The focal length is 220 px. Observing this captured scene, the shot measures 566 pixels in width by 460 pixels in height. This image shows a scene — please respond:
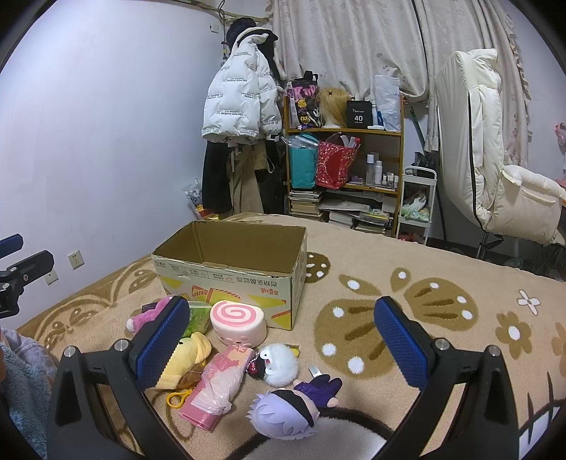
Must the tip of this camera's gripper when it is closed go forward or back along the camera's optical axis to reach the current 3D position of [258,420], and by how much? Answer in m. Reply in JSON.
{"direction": "forward", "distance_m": 0.031}

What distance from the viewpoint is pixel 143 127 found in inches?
40.02

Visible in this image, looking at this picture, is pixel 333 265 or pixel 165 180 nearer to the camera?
pixel 333 265

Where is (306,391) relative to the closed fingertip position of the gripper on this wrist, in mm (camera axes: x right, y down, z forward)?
(26, 140, 69)

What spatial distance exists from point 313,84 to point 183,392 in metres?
1.434

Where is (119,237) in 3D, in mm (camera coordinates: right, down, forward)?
(-980, 20, 1046)

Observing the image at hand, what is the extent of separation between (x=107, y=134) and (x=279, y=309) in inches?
51.77

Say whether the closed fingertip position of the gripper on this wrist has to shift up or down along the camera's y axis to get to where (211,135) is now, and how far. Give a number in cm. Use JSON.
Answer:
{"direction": "up", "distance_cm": 54.1}

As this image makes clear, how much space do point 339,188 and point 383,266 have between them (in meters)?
0.865

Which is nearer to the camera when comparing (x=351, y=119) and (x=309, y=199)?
(x=351, y=119)

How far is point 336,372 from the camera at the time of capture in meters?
0.245

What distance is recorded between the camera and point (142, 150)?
1.057 metres

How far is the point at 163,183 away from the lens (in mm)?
1230

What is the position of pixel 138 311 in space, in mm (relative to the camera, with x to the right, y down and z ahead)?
(-282, 152, 341)

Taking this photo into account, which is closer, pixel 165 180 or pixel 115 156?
pixel 115 156

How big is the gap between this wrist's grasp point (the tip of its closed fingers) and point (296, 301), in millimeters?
225

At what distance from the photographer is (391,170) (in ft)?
4.001

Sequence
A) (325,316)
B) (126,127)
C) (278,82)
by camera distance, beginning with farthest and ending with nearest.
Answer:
(278,82) → (126,127) → (325,316)

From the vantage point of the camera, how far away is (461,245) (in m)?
1.156

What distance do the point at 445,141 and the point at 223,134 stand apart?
111.5cm

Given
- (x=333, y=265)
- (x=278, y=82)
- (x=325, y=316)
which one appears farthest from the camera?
(x=278, y=82)

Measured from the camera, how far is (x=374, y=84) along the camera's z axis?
912mm

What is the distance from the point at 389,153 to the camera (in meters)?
1.199

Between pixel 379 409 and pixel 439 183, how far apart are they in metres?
1.385

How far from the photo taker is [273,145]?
4.604 feet

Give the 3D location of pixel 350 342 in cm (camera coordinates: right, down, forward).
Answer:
(10.3, 16.2, 28.8)

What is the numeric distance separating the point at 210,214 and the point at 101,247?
75.6cm
